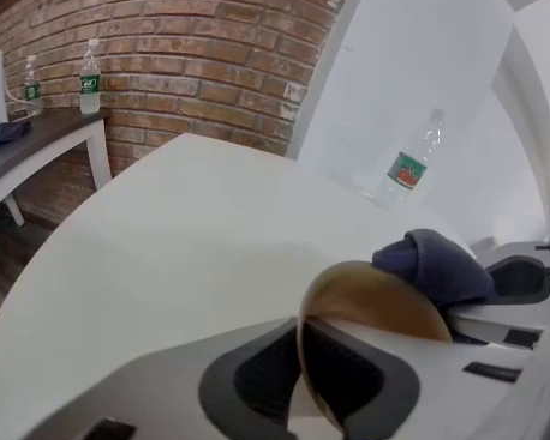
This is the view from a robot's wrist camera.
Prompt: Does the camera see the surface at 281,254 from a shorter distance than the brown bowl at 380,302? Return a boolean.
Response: false

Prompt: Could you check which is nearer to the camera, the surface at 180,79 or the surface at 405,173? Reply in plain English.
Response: The surface at 405,173 is the nearer one.

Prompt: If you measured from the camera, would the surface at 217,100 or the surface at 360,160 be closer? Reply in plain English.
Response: Should be the surface at 360,160.

